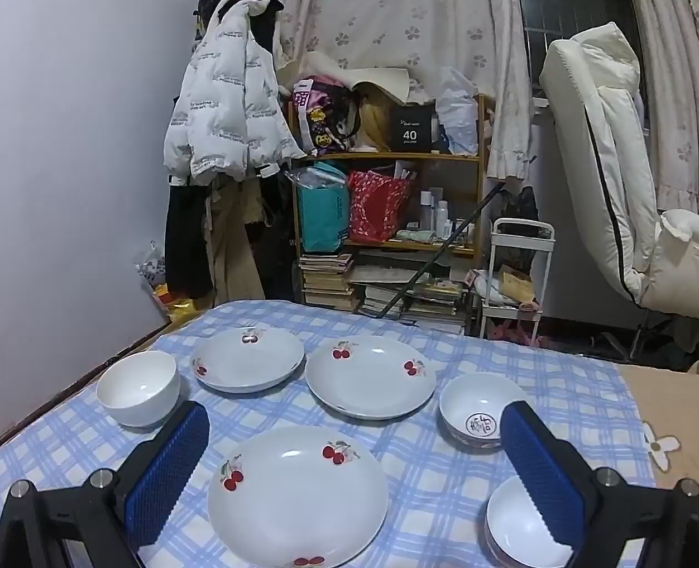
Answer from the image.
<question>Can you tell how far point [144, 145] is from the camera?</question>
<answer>I'd estimate 118.3 centimeters.</answer>
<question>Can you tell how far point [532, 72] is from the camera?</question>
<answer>I'd estimate 101.8 centimeters.</answer>
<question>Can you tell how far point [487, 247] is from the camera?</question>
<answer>I'd estimate 113.0 centimeters.</answer>
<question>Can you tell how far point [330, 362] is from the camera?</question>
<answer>I'd estimate 52.3 centimeters.</answer>
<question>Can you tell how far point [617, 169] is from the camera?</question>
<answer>I'd estimate 59.0 centimeters.</answer>
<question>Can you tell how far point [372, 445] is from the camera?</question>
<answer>I'd estimate 38.1 centimeters.</answer>
